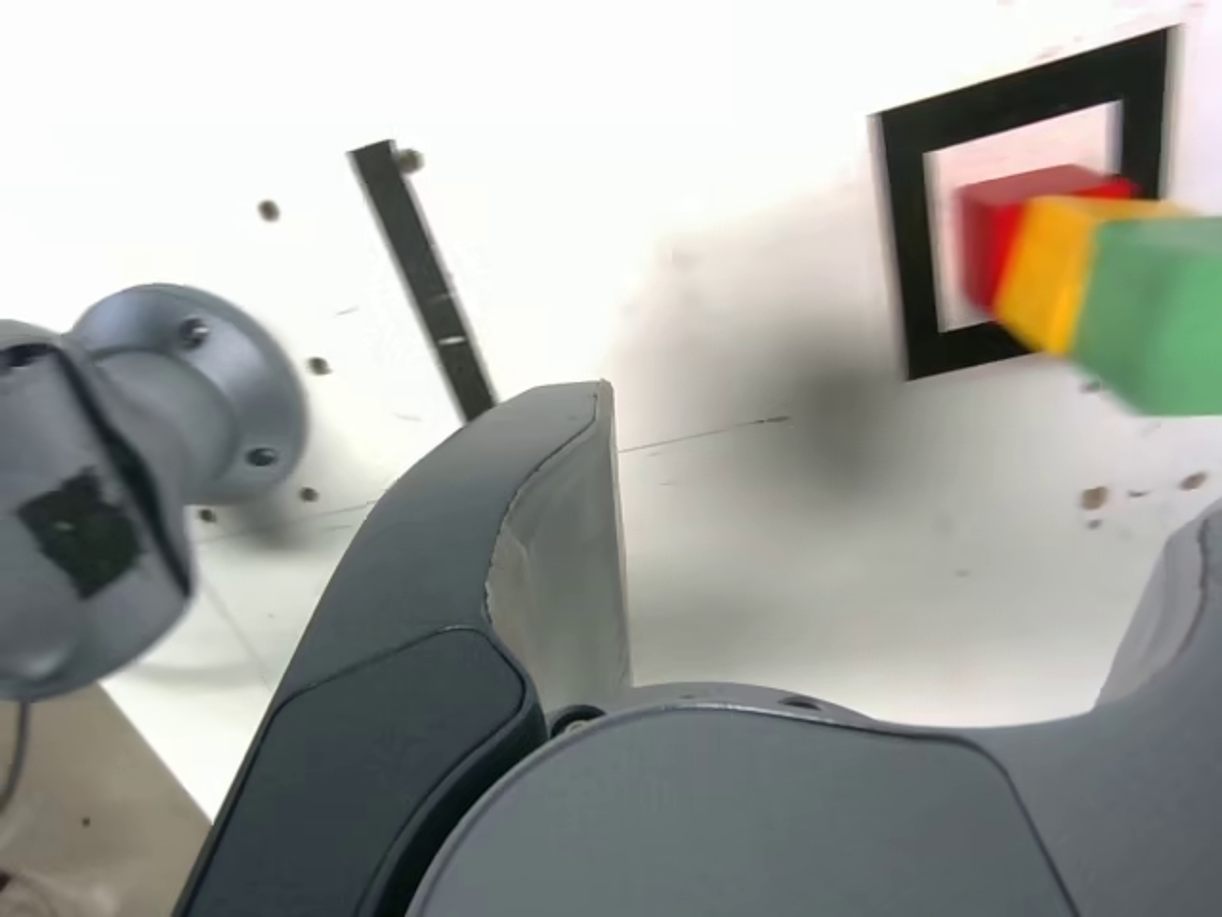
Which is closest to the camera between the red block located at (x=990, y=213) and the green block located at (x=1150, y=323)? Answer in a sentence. Of the red block located at (x=990, y=213) and the green block located at (x=1150, y=323), the shallower in depth is the green block.
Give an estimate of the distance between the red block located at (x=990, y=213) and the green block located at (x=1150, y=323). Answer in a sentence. Measured point to point, the red block located at (x=990, y=213) and the green block located at (x=1150, y=323) are 8.1 cm apart.
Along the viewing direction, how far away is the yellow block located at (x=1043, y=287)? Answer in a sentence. The range from the camera to the yellow block located at (x=1043, y=287) is 22.7 cm.
